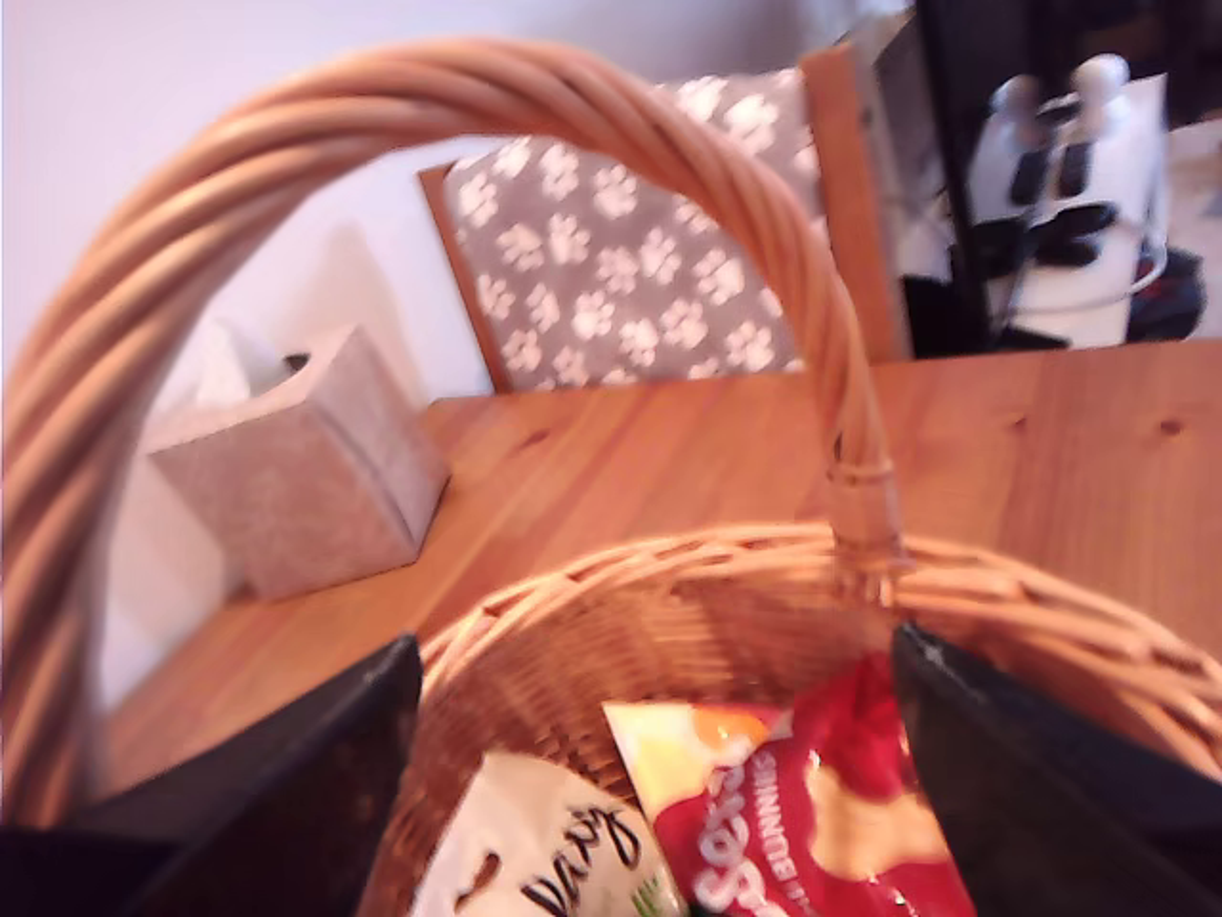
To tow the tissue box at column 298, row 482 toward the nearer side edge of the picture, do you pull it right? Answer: no
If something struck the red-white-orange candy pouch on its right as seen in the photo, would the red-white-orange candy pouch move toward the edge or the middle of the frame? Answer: the middle
